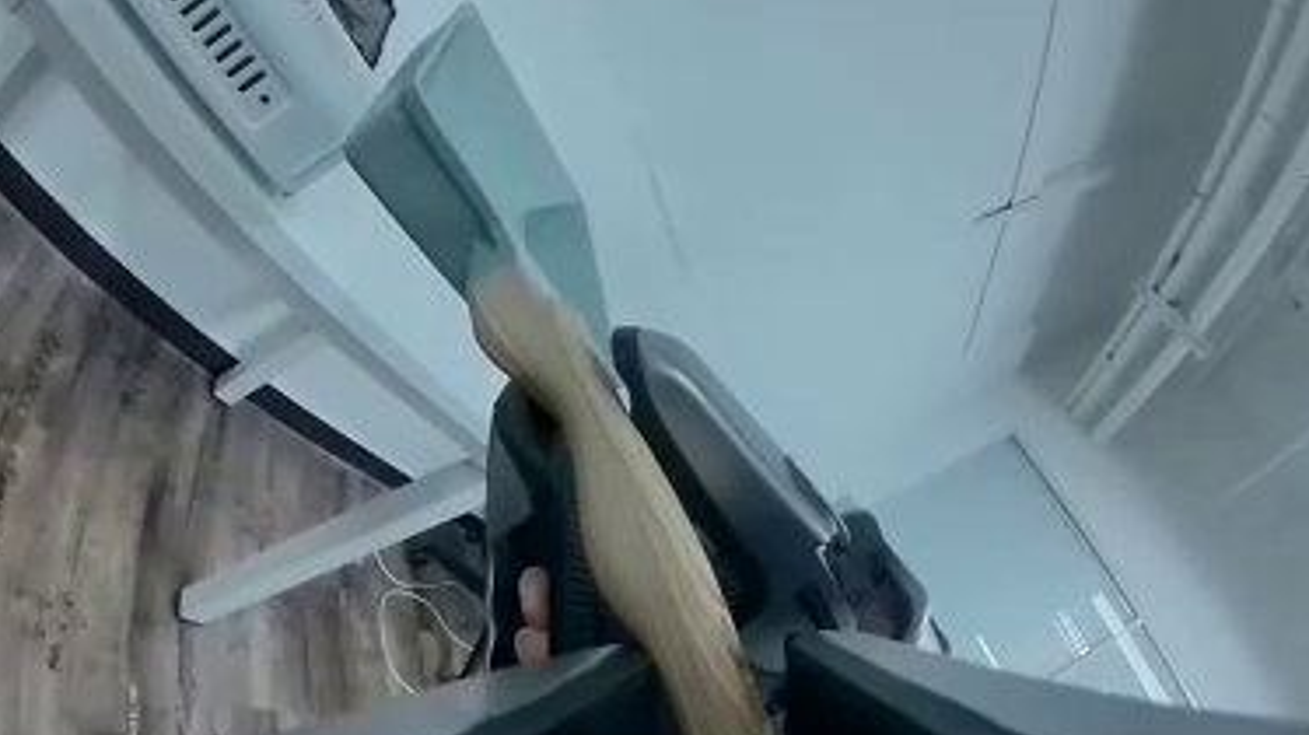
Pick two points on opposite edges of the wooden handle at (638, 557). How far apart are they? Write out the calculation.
Real size ≈ 2.2 cm
Edge pixels: (597, 575), (694, 534)
Size in the image = sqrt((694 - 597)^2 + (575 - 534)^2) = 105 px
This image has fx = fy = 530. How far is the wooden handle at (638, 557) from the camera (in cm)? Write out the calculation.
Depth = focal length * real size / size in the image = 530 * 2.2 / 105 = 11.1 cm
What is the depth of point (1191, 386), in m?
2.234
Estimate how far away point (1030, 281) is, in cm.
199.9
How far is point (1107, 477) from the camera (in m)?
2.283
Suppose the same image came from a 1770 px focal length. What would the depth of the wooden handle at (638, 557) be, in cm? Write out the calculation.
Depth = focal length * real size / size in the image = 1770 * 2.2 / 105 = 37.1 cm
